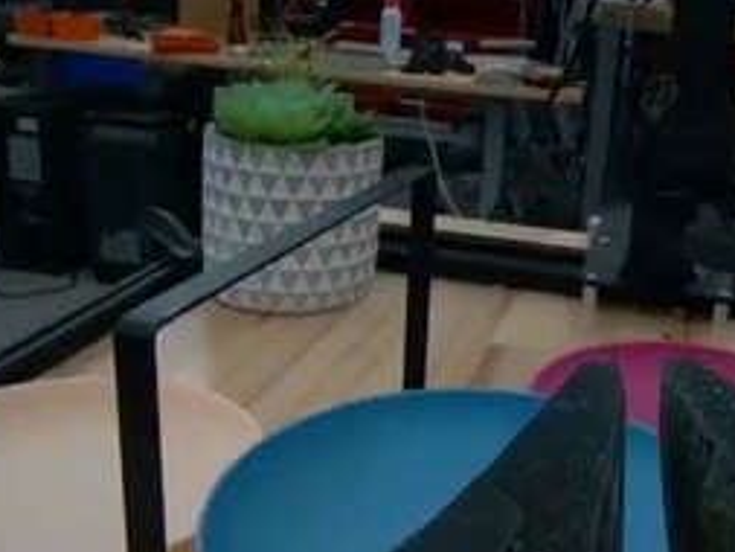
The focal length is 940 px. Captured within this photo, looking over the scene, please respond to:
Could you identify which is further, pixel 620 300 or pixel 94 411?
pixel 620 300

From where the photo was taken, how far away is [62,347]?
670 mm

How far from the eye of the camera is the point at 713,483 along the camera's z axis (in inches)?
3.09

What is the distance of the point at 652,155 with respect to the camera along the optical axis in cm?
69.8

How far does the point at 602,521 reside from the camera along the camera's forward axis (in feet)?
0.222

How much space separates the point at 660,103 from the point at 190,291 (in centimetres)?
52.8

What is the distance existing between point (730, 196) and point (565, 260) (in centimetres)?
18.8

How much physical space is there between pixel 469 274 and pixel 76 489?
425mm

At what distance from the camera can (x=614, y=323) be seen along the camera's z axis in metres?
0.744

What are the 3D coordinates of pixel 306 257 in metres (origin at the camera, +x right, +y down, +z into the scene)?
(-0.043, -0.014, 0.738)

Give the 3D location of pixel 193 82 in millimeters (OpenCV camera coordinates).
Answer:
(-604, -695, 3556)

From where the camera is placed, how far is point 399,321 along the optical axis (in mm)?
742

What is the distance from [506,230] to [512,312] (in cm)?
18.5

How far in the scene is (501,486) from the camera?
0.074 m

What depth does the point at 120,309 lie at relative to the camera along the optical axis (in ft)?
2.397

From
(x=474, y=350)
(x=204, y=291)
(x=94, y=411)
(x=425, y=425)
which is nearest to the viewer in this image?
(x=204, y=291)

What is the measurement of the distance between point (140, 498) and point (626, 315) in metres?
0.567

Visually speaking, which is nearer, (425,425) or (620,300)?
(425,425)

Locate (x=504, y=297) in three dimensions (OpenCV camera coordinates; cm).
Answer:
(11.6, 1.9, 79.4)

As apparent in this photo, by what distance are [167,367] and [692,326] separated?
401 mm

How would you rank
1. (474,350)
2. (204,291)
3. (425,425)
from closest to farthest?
1. (204,291)
2. (425,425)
3. (474,350)

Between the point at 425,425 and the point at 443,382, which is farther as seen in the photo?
the point at 443,382

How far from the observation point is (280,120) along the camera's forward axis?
72.6 centimetres
